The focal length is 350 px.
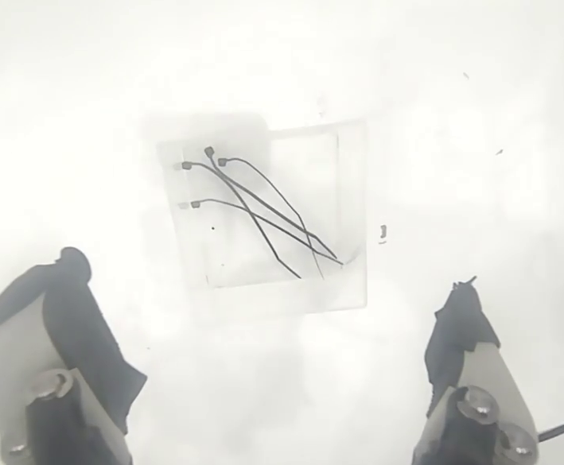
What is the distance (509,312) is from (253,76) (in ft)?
0.726

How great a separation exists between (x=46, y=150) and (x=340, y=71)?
6.33 inches

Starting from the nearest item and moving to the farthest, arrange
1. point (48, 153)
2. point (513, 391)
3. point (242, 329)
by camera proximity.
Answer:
point (513, 391) → point (48, 153) → point (242, 329)

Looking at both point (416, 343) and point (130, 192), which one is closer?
point (130, 192)

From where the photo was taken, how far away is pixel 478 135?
0.211m

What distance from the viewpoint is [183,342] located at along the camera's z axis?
8.90 inches

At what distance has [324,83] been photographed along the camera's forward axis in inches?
7.78

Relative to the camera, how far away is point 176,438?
245 millimetres

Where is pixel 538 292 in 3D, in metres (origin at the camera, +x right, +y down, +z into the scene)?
(0.171, 0.043, 0.239)

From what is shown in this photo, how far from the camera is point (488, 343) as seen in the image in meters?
0.099

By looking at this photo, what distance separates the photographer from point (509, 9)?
0.197m

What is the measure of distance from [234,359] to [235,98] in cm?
16.1

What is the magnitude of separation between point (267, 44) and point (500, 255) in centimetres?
18.6

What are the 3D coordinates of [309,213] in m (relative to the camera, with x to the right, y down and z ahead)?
(0.016, -0.009, 0.213)

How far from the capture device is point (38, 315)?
8.7cm

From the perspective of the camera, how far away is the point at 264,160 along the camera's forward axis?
0.203 meters

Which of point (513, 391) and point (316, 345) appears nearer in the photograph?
point (513, 391)

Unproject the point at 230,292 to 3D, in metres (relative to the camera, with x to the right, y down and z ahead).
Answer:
(-0.034, 0.039, 0.220)

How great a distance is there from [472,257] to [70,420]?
23.1 centimetres

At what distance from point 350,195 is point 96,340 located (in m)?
0.157

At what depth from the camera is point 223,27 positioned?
0.616ft

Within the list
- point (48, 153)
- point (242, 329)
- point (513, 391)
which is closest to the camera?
point (513, 391)

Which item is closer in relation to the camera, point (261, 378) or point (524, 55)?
point (524, 55)
